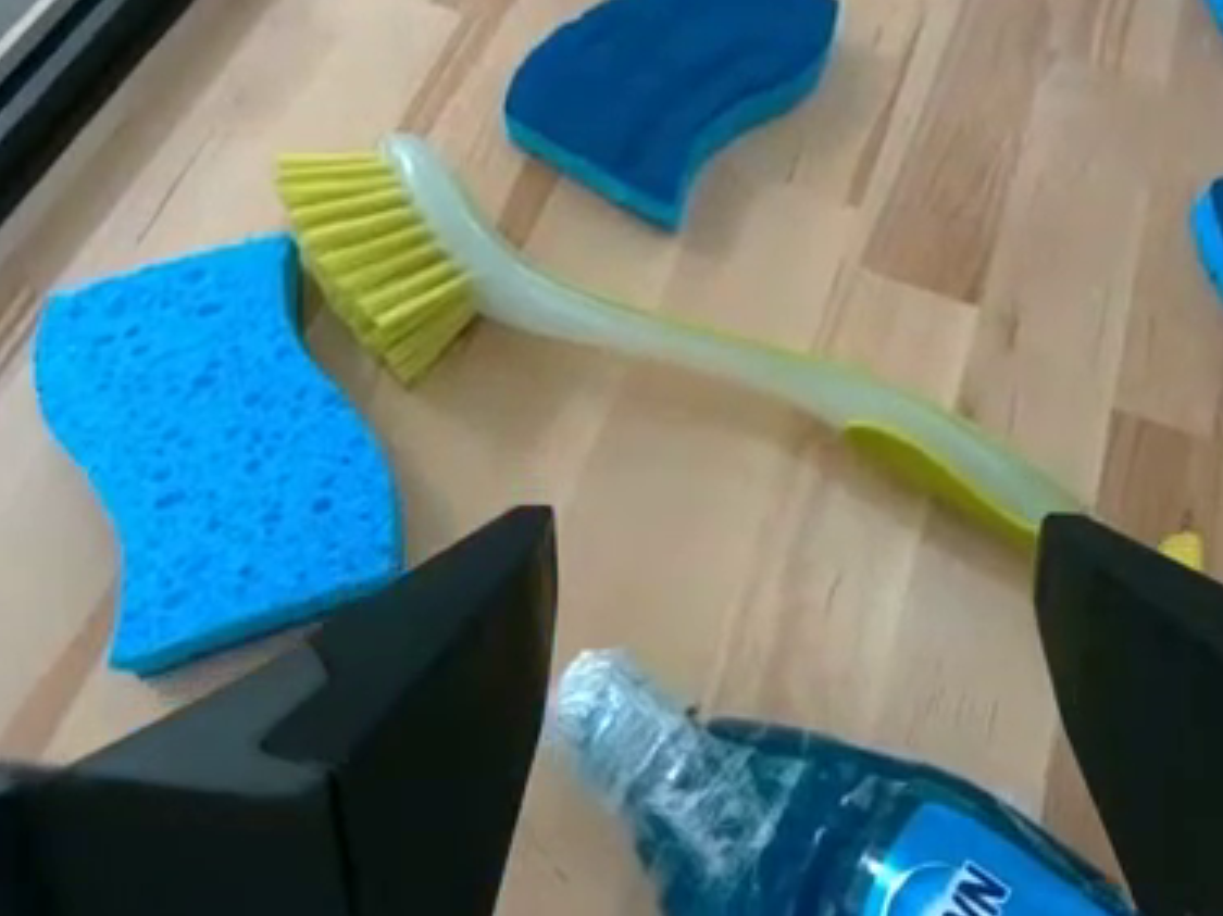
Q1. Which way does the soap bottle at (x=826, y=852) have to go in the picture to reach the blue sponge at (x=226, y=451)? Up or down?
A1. up

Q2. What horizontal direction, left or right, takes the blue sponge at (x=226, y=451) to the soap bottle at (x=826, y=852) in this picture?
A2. right

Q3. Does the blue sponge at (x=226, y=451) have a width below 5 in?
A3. Yes

